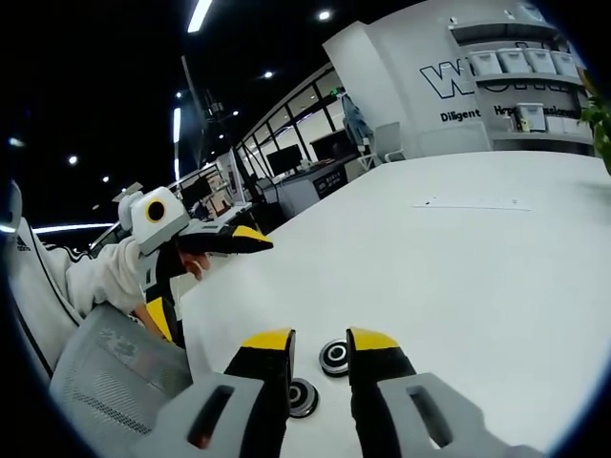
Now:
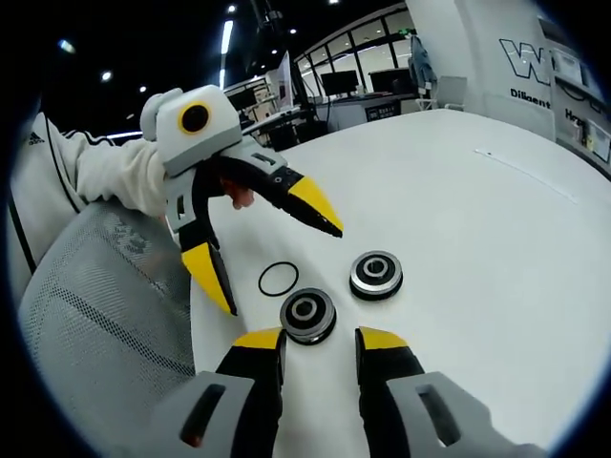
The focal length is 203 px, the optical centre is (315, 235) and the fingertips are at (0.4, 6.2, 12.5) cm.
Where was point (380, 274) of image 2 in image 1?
[341, 357]
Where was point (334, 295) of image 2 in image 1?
[312, 378]
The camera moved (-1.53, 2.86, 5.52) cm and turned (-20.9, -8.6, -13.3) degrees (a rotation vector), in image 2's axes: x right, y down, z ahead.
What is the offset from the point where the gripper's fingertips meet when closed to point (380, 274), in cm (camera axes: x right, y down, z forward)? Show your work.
Match in image 1: (341, 357)
Lens distortion: too large to triangulate
Depth by eye: about 14.3 cm
Right of the camera: about 4.8 cm
Down from the camera: about 2.9 cm
From the fingertips = (right, down, depth) - fingertips = (4.8, 2.9, 14.3) - (0.4, 6.2, 12.5) = (4.4, -3.3, 1.8) cm
Between the fingers? no
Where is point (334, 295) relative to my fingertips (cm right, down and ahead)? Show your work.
Match in image 1: (312, 378)
Lens distortion: too large to triangulate
Depth by eye: about 16.4 cm
Right of the camera: about 1.6 cm
Down from the camera: about 5.0 cm
From the fingertips = (right, down, depth) - fingertips = (1.6, 5.0, 16.4) - (0.4, 6.2, 12.5) = (1.2, -1.2, 3.9) cm
Between the fingers? no
